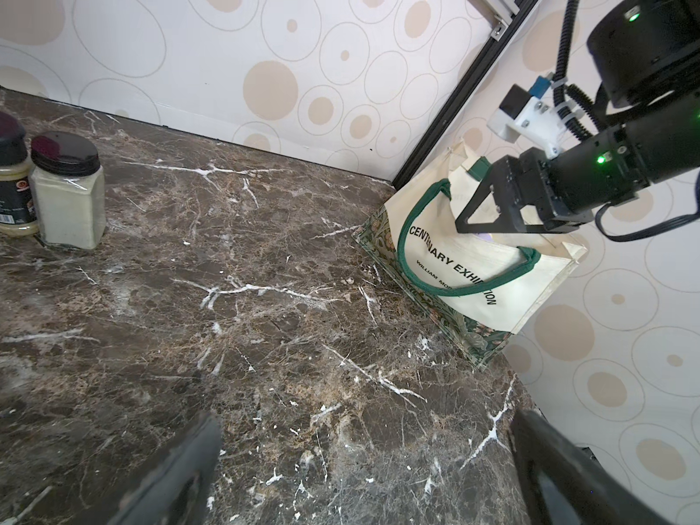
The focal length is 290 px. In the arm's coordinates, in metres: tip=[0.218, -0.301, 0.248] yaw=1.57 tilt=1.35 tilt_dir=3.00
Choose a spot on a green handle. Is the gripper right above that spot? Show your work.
Green handle: at (512, 274)
Where the gripper would land: below the image
Error right in the image ~ 0.263 m
Error up in the image ~ 0.247 m
Image right, in the arm's axes = (cos(yaw), sin(yaw)) = (cos(1.57), sin(1.57)) = (0.001, 1.000)
Image up, in the arm's axes = (-sin(yaw), cos(yaw)) = (-1.000, 0.001)
Move = error right * image right + error up * image up = 0.263 * (0.001, 1.000) + 0.247 * (-1.000, 0.001) = (-0.247, 0.263) m
Goal = tip + move = (0.218, -0.301) + (-0.247, 0.263) = (-0.029, -0.038) m
Distance to move = sqrt((-0.247)**2 + 0.263**2) = 0.361 m
Lined up (within 0.02 m)? 0.361 >= 0.02, so no
